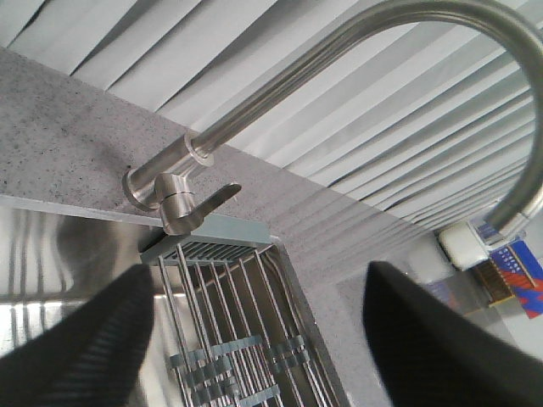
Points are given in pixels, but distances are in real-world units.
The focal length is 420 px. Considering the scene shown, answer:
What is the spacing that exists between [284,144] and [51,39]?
447mm

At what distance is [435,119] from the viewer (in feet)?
3.015

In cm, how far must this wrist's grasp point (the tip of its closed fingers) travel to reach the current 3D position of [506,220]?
23.6

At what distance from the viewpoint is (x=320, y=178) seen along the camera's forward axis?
0.981 m

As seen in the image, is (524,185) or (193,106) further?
(193,106)

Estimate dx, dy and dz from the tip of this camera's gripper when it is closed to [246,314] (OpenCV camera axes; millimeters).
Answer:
(-19, 160, 497)

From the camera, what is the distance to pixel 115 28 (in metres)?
0.448

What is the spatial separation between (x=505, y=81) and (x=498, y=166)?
65.7 cm

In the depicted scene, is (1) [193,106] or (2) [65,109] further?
(1) [193,106]

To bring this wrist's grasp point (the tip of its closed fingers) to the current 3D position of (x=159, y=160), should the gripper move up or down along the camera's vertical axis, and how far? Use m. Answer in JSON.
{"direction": "up", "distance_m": 0.056}

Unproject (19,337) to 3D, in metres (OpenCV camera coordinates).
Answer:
(-0.259, 0.164, 0.457)

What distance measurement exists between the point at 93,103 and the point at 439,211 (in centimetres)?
163.4

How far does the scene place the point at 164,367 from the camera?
49.6 cm

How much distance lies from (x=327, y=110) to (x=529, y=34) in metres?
0.453

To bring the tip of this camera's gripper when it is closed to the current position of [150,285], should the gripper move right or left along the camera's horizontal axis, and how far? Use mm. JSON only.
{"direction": "left", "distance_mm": 30}

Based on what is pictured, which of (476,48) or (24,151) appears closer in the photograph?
(24,151)

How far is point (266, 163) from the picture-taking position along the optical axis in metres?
0.817

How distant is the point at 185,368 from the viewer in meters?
0.482

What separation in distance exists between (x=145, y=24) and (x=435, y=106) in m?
0.632

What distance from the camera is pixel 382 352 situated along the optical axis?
10.8cm

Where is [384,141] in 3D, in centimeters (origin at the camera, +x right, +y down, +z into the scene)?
(27.7, -9.8, 92.3)

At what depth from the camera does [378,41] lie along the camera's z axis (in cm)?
61.4

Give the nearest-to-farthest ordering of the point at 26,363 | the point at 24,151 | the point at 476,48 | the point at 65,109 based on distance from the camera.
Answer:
the point at 26,363, the point at 24,151, the point at 65,109, the point at 476,48

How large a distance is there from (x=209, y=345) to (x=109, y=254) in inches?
6.32

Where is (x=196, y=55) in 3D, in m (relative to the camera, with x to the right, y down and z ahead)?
(-0.077, -0.159, 0.510)

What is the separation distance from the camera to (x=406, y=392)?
9.4 cm

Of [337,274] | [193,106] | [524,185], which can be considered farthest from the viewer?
[337,274]
